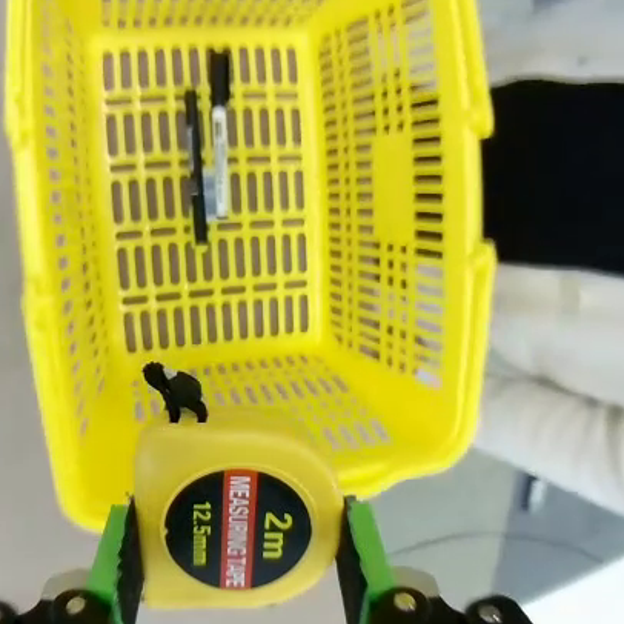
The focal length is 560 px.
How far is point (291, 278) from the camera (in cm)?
47.4
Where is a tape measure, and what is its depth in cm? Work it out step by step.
Location: (238, 498)
Edge pixels: (137, 507), (341, 507)
Span in pixels = 341 - 137 = 204 px
Physical span ~ 4.9 cm
Depth = focal length * physical span / span in pixels = 560 * 4.9 / 204 = 13.5 cm
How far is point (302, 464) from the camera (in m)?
0.126
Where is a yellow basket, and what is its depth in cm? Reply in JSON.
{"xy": [331, 305], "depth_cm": 46.9}
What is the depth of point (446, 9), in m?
0.267
